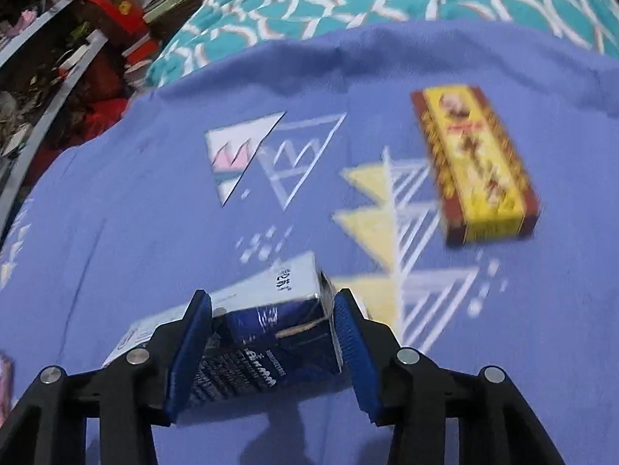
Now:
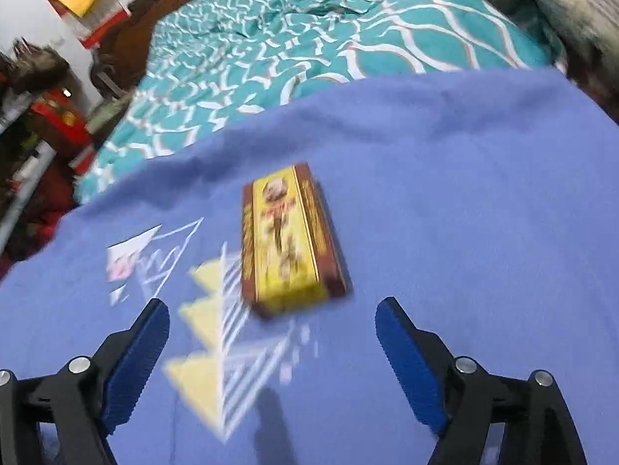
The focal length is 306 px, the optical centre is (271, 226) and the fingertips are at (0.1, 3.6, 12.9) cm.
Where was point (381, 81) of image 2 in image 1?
[537, 34]
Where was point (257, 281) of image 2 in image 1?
[462, 202]
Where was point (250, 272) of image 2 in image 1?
[452, 189]
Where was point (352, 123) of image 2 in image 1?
[511, 63]
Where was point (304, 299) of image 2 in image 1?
[499, 231]
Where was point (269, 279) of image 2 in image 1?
[476, 202]
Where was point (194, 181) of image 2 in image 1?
[327, 73]
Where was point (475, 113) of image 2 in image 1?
[615, 101]
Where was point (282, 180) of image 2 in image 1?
[459, 98]
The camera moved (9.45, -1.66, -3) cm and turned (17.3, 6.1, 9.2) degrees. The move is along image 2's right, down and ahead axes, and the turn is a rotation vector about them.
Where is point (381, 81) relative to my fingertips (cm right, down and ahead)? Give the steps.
Match in image 1: (537, 34)
Lens distortion: too large to triangulate
Depth ≈ 27.3 cm
Right of the camera ≈ 11.2 cm
Down from the camera ≈ -14.8 cm
Offset = (right, down, depth) − fingertips = (11.2, -14.8, 27.3) − (0.1, 3.6, 12.9) = (11.1, -18.4, 14.4) cm
Is that point where the fingertips would close? no
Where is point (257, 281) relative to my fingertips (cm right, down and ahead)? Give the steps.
Match in image 1: (462, 202)
Lens distortion: too large to triangulate
Depth ≈ 17.9 cm
Right of the camera = (x − centre x) × depth / focal length = (257 − 271) × 17.9 / 306 = -0.8 cm
Down from the camera = (y − centre y) × depth / focal length = (281 − 226) × 17.9 / 306 = 3.2 cm
Offset = (right, down, depth) − fingertips = (-0.8, 3.2, 17.9) − (0.1, 3.6, 12.9) = (-0.9, -0.4, 5.0) cm
Is that point where the fingertips would close? no
